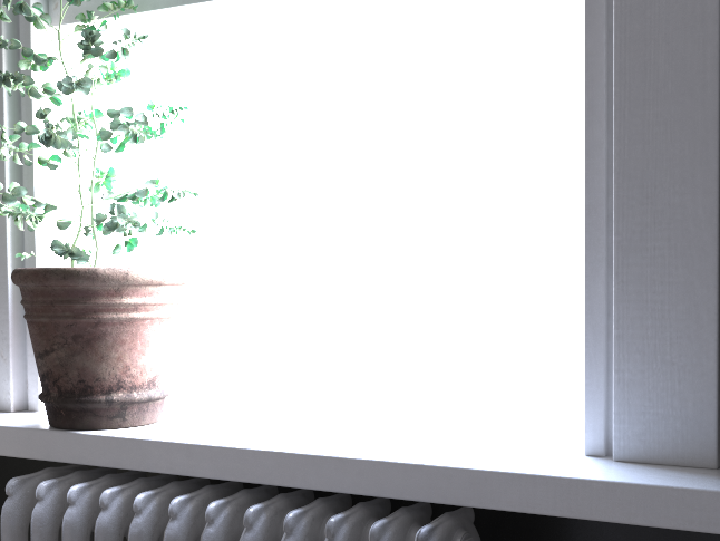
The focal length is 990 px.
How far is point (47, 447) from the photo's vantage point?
7.05 ft

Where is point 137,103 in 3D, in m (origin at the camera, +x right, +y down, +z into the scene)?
(-0.62, -0.47, 2.86)

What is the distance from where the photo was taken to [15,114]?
2467mm

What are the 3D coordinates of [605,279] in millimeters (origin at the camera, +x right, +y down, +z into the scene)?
(432, 15, 1711)

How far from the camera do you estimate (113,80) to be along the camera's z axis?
2373mm

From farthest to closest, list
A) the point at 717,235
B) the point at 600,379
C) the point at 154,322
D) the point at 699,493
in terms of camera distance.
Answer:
the point at 154,322
the point at 600,379
the point at 717,235
the point at 699,493

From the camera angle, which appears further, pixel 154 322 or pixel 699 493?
pixel 154 322

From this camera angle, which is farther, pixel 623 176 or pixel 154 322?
pixel 154 322

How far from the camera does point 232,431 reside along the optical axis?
2.09 metres

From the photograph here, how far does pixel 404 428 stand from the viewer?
207 cm

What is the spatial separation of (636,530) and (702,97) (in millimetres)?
791

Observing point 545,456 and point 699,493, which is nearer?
point 699,493

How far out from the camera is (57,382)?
213 cm

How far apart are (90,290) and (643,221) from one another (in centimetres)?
112

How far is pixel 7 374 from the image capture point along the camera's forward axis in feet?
8.01

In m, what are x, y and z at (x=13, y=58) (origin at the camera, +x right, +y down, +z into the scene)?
(-0.82, -0.50, 2.47)

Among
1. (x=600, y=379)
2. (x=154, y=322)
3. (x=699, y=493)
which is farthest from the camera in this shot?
(x=154, y=322)

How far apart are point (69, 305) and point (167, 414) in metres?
0.41

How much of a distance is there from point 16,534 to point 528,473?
1125 mm

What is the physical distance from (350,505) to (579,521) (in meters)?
0.44

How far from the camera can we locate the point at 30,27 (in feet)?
7.99

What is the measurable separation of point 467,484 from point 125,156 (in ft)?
5.19

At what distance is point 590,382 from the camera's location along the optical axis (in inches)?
67.7
